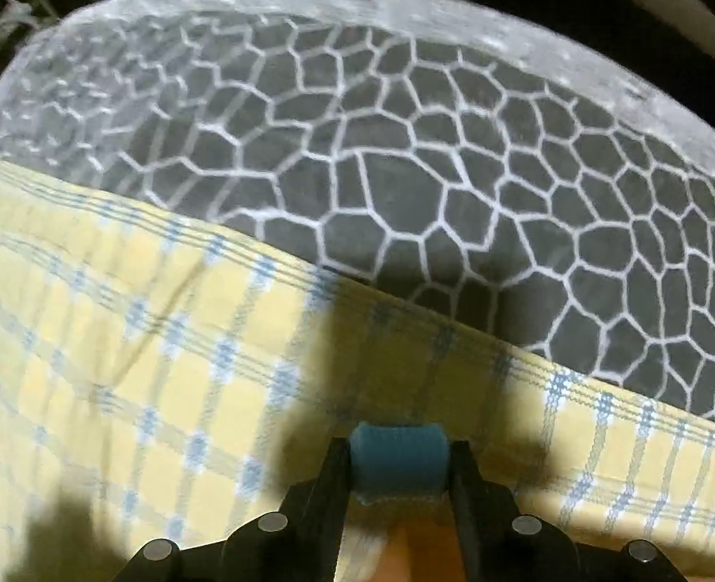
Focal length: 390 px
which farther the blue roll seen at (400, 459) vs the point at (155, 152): The point at (155, 152).
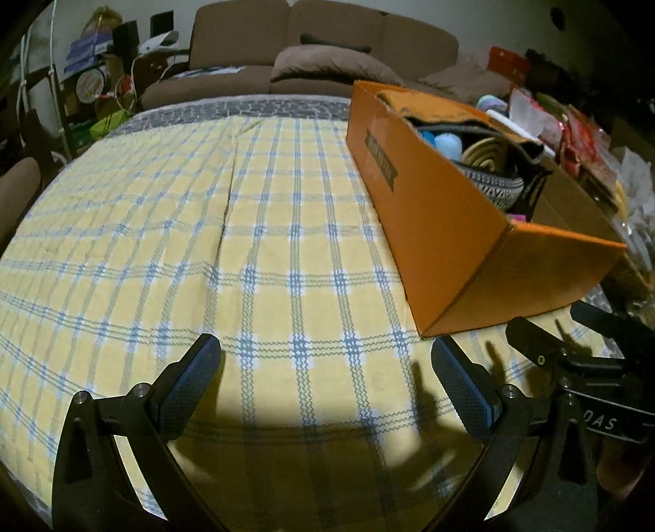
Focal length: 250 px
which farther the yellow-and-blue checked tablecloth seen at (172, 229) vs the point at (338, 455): The yellow-and-blue checked tablecloth seen at (172, 229).
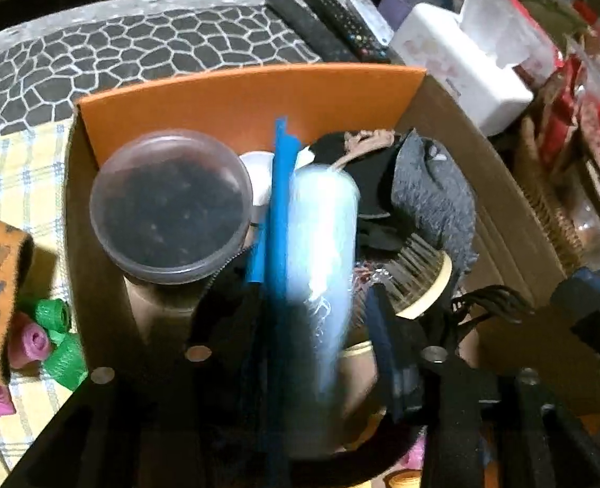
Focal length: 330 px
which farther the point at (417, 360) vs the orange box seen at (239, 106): The orange box seen at (239, 106).
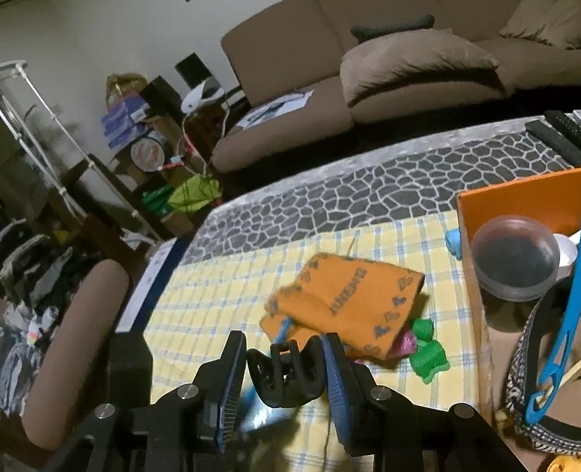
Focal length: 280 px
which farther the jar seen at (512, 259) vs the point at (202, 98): The point at (202, 98).
